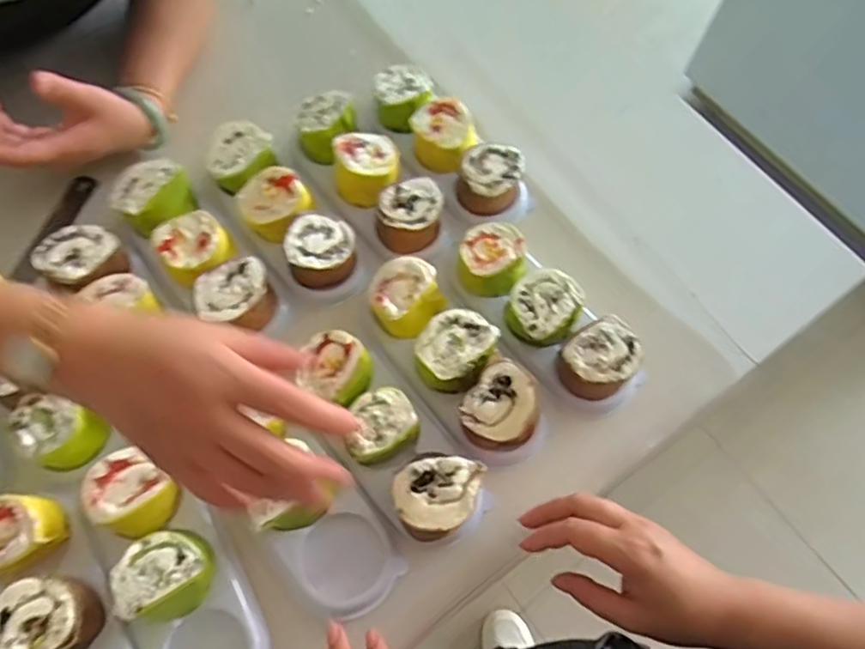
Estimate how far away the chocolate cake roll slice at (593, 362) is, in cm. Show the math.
Edges: (565, 388), (633, 331)
Physical size ≈ 7.4 cm
Size in the image = √((633 - 565)² + (388 - 331)²) = 89 px
Focal length ≈ 620 px
Depth = focal length × physical size / size in the image = 620 × 7.4 / 89 = 51.6 cm
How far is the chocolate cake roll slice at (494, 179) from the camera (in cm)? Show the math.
Edges: (489, 142), (489, 216)
Physical size ≈ 7.1 cm
Size in the image = 216 - 142 = 74 px
Depth = focal length × physical size / size in the image = 620 × 7.1 / 74 = 59.5 cm
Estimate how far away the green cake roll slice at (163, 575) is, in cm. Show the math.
Edges: (109, 574), (215, 574)
Physical size ≈ 7.6 cm
Size in the image = 215 - 109 = 106 px
Depth = focal length × physical size / size in the image = 620 × 7.6 / 106 = 44.5 cm
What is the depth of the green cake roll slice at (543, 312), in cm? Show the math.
Edges: (504, 308), (583, 308)
Physical size ≈ 7.0 cm
Size in the image = 583 - 504 = 79 px
Depth = focal length × physical size / size in the image = 620 × 7.0 / 79 = 54.9 cm
